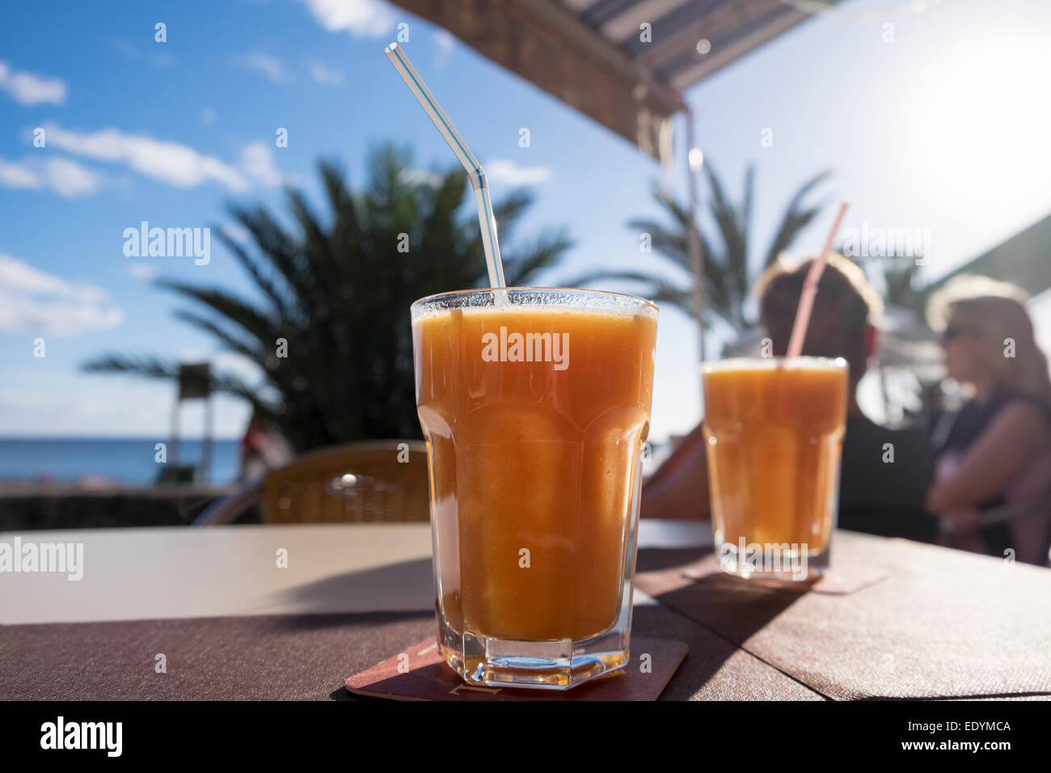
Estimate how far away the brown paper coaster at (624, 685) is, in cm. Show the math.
Endpoints: (354, 675), (676, 673)
Physical size ≈ 26.3 cm
Size in the image = √((676 − 354)² + (675 − 673)²) = 322 px
Focal length ≈ 710 px
Depth = focal length × physical size ÷ size in the image = 710 × 26.3 ÷ 322 = 58.0 cm
